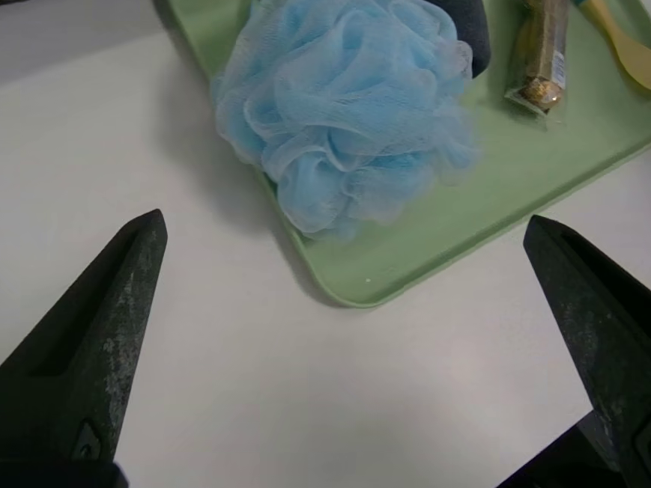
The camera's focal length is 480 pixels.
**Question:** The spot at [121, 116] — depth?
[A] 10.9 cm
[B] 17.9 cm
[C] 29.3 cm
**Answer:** [C] 29.3 cm

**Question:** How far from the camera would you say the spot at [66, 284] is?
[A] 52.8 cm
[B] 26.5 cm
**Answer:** [B] 26.5 cm

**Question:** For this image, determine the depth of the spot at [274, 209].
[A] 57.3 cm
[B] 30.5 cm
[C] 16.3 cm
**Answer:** [B] 30.5 cm

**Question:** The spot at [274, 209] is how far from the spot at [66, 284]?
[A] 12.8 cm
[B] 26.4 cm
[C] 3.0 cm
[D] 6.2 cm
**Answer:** [A] 12.8 cm

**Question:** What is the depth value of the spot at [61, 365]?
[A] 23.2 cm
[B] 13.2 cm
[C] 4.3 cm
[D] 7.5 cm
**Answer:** [D] 7.5 cm

